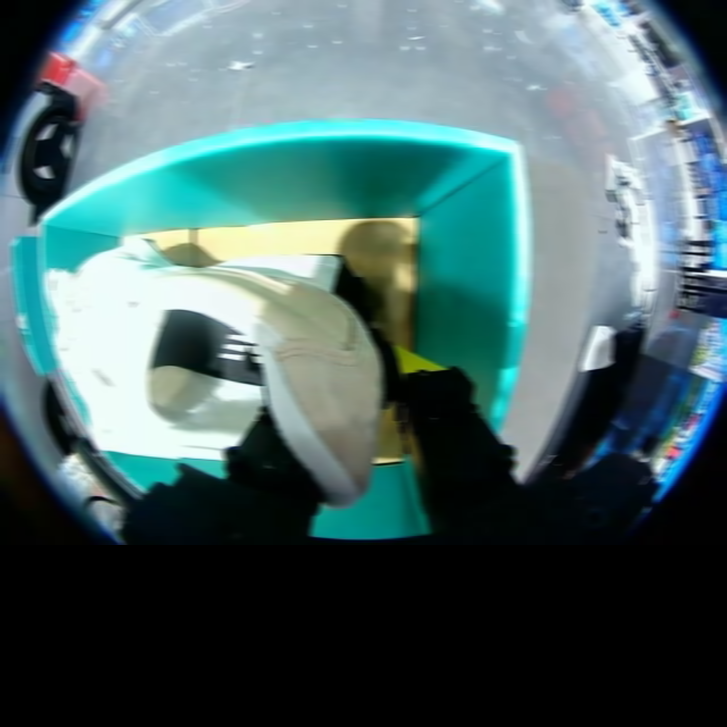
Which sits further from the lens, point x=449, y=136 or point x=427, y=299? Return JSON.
{"result": "point x=427, y=299"}
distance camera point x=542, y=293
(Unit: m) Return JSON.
{"result_m": 0.224}
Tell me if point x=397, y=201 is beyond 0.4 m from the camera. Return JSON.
{"result": false}
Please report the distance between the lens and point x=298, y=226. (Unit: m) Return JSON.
{"result_m": 0.196}
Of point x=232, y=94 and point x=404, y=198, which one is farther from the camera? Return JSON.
{"result": "point x=232, y=94"}
